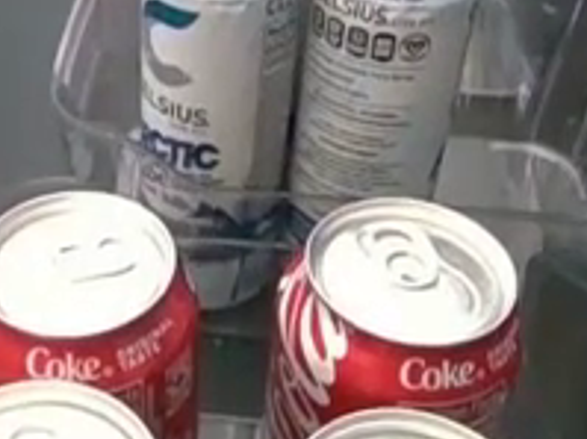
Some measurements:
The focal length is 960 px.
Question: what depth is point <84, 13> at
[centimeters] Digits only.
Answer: 39.2

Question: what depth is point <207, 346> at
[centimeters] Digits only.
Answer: 39.5

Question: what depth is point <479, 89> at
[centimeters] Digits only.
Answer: 55.6

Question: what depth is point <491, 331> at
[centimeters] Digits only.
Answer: 24.8

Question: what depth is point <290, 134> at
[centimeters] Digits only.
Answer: 36.9

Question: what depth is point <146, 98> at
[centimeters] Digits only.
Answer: 34.6

